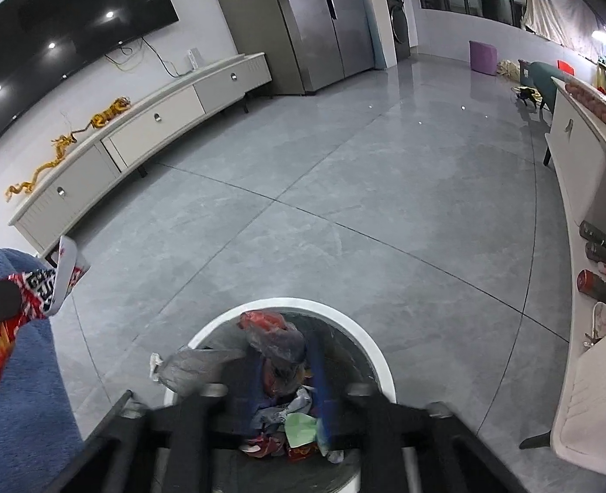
measured depth of the spot at pixel x=392, y=73 = 190.5cm
measured depth of the spot at pixel x=291, y=75 = 156.5cm
measured depth of the spot at pixel x=373, y=166 = 94.2cm
measured depth of the spot at pixel x=500, y=238 = 62.8cm
measured depth of the spot at pixel x=66, y=166 = 88.0cm
